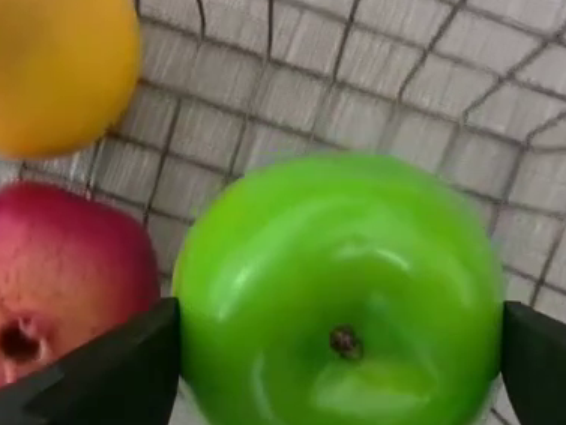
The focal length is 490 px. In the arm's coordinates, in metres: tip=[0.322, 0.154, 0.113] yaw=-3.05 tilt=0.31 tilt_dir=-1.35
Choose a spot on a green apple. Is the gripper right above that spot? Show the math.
Green apple: at (338, 316)
Going straight down, the gripper lands at: (342, 322)
Error right in the picture ≈ -0.002 m
Error up in the picture ≈ 0.004 m
Picture right, in the arm's axes = (cos(yaw), sin(yaw)) = (cos(-3.05), sin(-3.05)) = (-0.996, -0.091)
Picture up, in the arm's axes = (-sin(yaw), cos(yaw)) = (0.091, -0.996)
Move = error right × picture right + error up × picture up = -0.002 × (-0.996, -0.091) + 0.004 × (0.091, -0.996) = (0.002, -0.004) m
Goal = tip + move = (0.322, 0.154) + (0.002, -0.004) = (0.324, 0.150) m
Length of the move = √(0.002² + (-0.004)²) = 0.004 m
Lined up (within 0.02 m)? 0.004 < 0.02, so yes
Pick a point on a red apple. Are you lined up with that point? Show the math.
Red apple: at (15, 286)
Going straight down, the gripper lands at: (342, 322)
Error right in the picture ≈ -0.088 m
Error up in the picture ≈ 0.005 m
Picture right, in the arm's axes = (cos(yaw), sin(yaw)) = (cos(-3.05), sin(-3.05)) = (-0.996, -0.091)
Picture up, in the arm's axes = (-sin(yaw), cos(yaw)) = (0.091, -0.996)
Move = error right × picture right + error up × picture up = -0.088 × (-0.996, -0.091) + 0.005 × (0.091, -0.996) = (0.088, 0.003) m
Goal = tip + move = (0.322, 0.154) + (0.088, 0.003) = (0.410, 0.157) m
Length of the move = √(0.088² + 0.003²) = 0.088 m
Lined up (within 0.02 m)? 0.088 ≥ 0.02, so no
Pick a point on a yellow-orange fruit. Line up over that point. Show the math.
Yellow-orange fruit: at (15, 54)
Going straight down, the gripper lands at: (342, 322)
Error right in the picture ≈ -0.089 m
Error up in the picture ≈ 0.068 m
Picture right, in the arm's axes = (cos(yaw), sin(yaw)) = (cos(-3.05), sin(-3.05)) = (-0.996, -0.091)
Picture up, in the arm's axes = (-sin(yaw), cos(yaw)) = (0.091, -0.996)
Move = error right × picture right + error up × picture up = -0.089 × (-0.996, -0.091) + 0.068 × (0.091, -0.996) = (0.095, -0.060) m
Goal = tip + move = (0.322, 0.154) + (0.095, -0.060) = (0.417, 0.094) m
Length of the move = √(0.095² + (-0.060)²) = 0.112 m
Lined up already (within 0.02 m)? 0.112 ≥ 0.02, so no
